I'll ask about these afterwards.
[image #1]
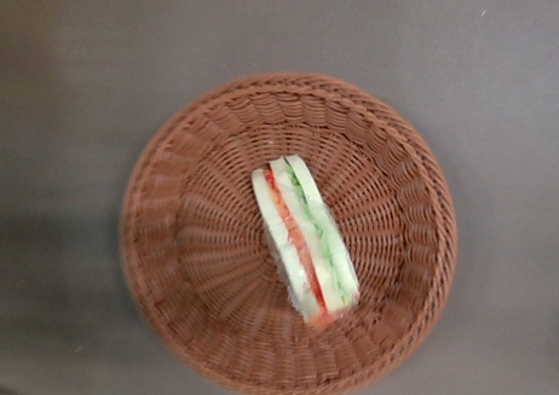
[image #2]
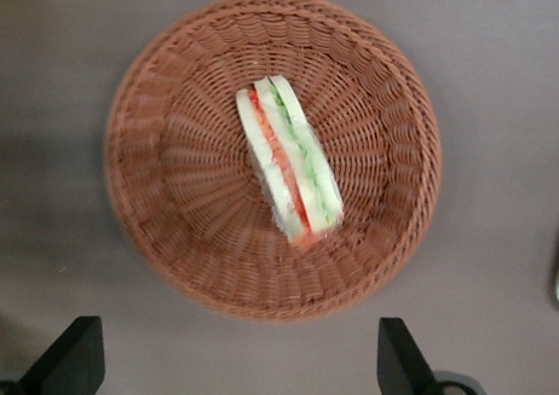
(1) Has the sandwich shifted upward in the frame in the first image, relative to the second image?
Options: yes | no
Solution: no
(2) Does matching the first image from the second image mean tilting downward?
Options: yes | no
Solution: no
